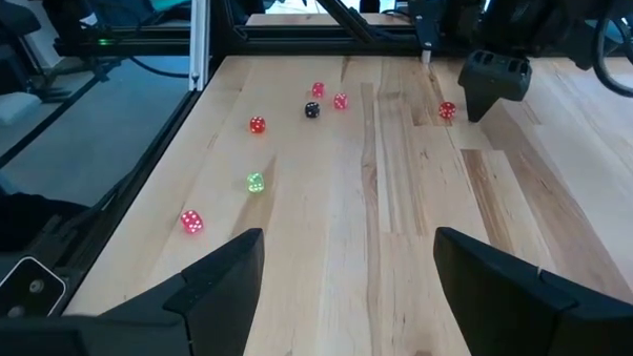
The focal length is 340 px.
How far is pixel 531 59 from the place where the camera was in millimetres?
488

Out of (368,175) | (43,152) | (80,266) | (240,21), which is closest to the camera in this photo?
(80,266)

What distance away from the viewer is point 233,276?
0.255 ft

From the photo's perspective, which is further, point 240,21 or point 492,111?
point 240,21

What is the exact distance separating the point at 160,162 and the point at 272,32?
30.5 cm

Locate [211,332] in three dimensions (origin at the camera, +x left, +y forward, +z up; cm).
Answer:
(2.1, 6.7, -3.1)

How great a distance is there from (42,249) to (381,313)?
237 millimetres

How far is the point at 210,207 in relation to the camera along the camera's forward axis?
30.9cm

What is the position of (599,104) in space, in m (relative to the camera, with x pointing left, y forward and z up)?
(-0.341, 0.400, 0.089)

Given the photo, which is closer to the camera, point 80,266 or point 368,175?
point 80,266

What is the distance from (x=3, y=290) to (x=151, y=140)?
0.702 feet

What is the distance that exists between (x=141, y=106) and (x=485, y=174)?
2041 mm

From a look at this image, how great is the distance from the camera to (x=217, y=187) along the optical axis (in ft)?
1.07

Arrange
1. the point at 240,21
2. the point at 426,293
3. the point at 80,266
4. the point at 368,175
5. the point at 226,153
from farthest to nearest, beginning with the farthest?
the point at 240,21 → the point at 226,153 → the point at 368,175 → the point at 80,266 → the point at 426,293

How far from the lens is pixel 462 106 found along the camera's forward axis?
0.41 metres

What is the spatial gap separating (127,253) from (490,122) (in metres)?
0.39

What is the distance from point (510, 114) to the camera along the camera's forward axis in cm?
39.3

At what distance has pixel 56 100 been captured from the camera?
80.13 inches

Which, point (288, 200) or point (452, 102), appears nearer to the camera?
point (288, 200)

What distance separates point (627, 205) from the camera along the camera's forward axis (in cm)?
28.8

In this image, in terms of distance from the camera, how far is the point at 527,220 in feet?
0.92

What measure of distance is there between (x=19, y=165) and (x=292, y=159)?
187.0cm

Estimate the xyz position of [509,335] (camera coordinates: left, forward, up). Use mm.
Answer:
(-40, 69, -33)
